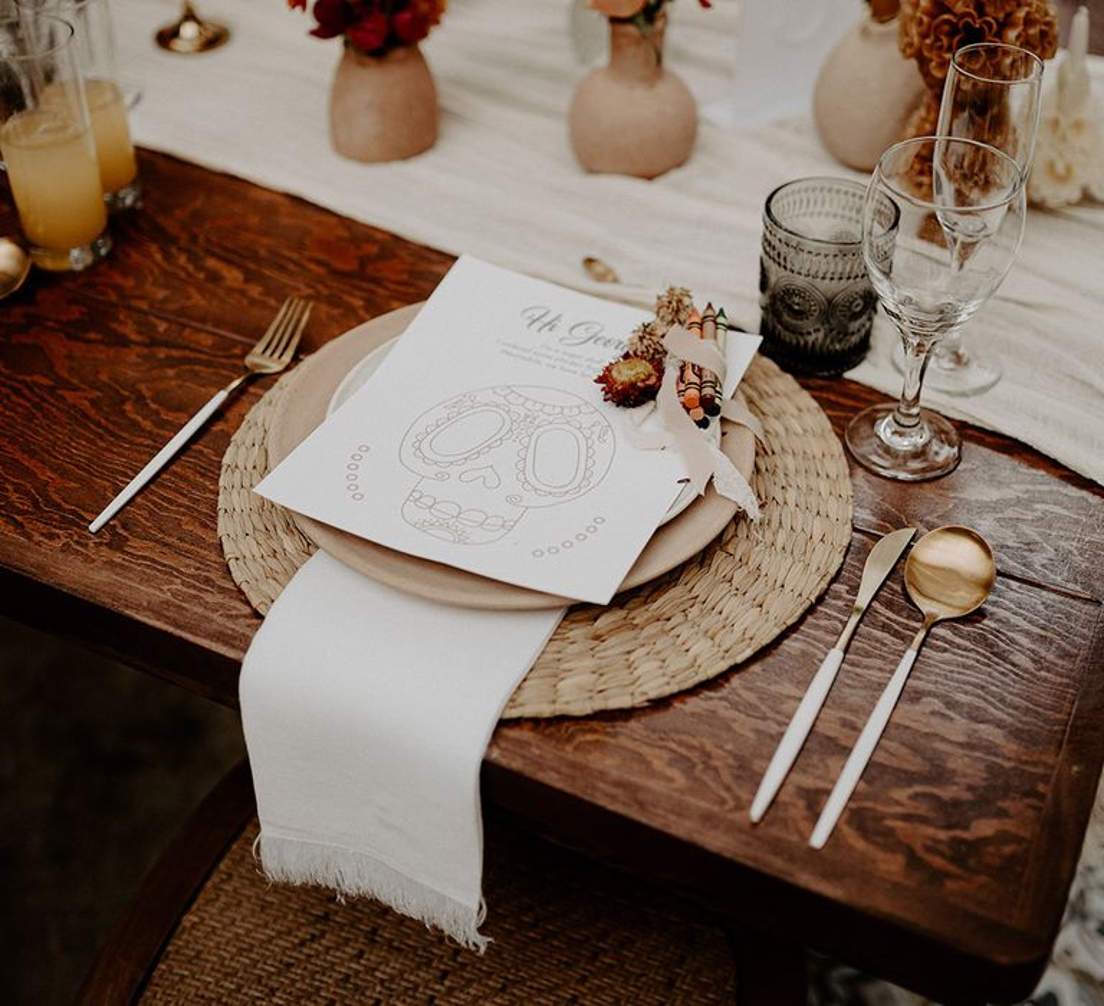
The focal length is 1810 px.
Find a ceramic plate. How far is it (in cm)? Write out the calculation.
Location: (429, 572)
Edges: (269, 430), (692, 555)
Apparent size = √((692 − 269)² + (555 − 430)²) = 441 px
Actual size ≈ 25.4 cm
Depth = focal length × actual size ÷ apparent size = 1810 × 25.4 ÷ 441 = 104.2 cm
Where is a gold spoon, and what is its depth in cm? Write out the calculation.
Location: (936, 595)
Edges: (815, 848), (971, 532)
Apparent size = √((971 − 815)² + (848 − 532)²) = 352 px
Actual size ≈ 20.6 cm
Depth = focal length × actual size ÷ apparent size = 1810 × 20.6 ÷ 352 = 105.9 cm
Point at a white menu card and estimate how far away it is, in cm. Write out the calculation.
Location: (492, 440)
Edges: (311, 434), (676, 454)
Apparent size = √((676 − 311)² + (454 − 434)²) = 366 px
Actual size ≈ 21.9 cm
Depth = focal length × actual size ÷ apparent size = 1810 × 21.9 ÷ 366 = 108.3 cm
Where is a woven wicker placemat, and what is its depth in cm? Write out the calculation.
Location: (650, 612)
Edges: (232, 569), (840, 561)
Apparent size = √((840 − 232)² + (569 − 561)²) = 608 px
Actual size ≈ 35.3 cm
Depth = focal length × actual size ÷ apparent size = 1810 × 35.3 ÷ 608 = 105.1 cm
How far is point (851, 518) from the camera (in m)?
1.097
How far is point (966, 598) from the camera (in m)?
1.050
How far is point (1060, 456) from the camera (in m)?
1.161
